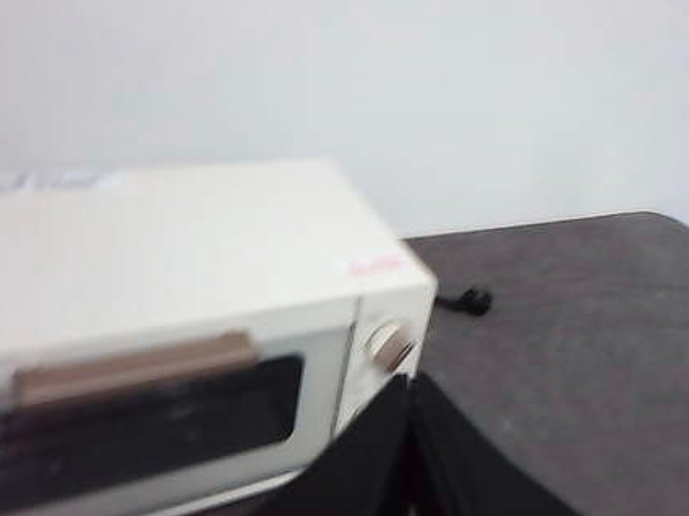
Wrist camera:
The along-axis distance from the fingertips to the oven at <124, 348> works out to 11.1 inches.
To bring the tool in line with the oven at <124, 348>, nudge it left.
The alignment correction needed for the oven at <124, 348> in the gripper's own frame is 6.6 inches left and 5.3 inches down.
